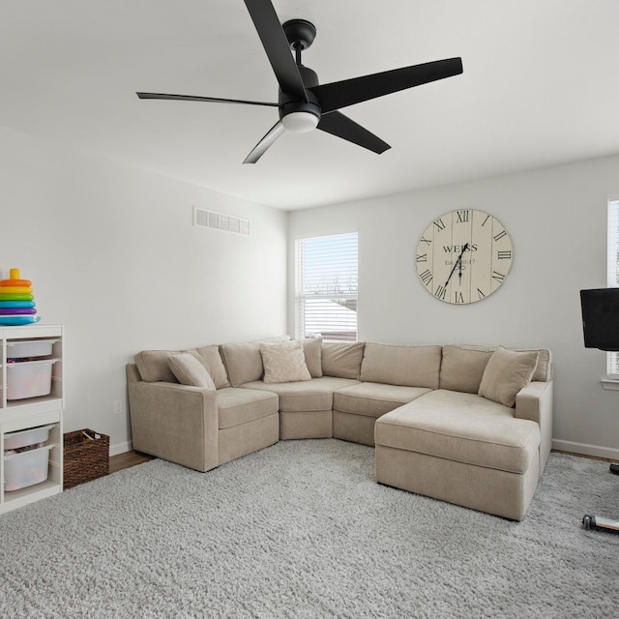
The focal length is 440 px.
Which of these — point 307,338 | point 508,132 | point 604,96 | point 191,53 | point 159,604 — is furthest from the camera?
point 307,338

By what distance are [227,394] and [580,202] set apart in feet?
11.0

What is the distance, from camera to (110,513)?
2.55m

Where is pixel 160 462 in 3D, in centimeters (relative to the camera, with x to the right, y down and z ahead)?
(-115, 117, 335)

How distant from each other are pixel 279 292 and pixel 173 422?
243 centimetres

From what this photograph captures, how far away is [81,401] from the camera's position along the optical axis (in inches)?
133

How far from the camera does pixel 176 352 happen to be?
3.82 m

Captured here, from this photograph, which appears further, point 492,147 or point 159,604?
point 492,147

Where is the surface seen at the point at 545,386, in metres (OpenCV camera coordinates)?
(1.75, 0.57, 3.25)

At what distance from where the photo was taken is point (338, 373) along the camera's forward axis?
182 inches

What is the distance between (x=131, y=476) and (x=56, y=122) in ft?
8.05

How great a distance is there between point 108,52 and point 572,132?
2.96 m

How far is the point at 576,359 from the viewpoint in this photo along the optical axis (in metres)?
3.63

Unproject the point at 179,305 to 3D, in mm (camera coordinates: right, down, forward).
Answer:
(-1231, -41, 4137)

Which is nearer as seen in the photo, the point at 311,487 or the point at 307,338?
the point at 311,487

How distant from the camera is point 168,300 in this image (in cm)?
404

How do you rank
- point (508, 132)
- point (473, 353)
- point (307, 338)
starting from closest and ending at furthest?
point (508, 132)
point (473, 353)
point (307, 338)

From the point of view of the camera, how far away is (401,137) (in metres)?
3.14

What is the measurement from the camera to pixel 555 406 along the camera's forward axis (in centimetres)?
373

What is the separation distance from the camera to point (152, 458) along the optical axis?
11.5 feet

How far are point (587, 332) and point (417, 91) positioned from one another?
167cm

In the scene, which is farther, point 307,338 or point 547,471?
point 307,338

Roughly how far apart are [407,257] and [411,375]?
4.12 feet
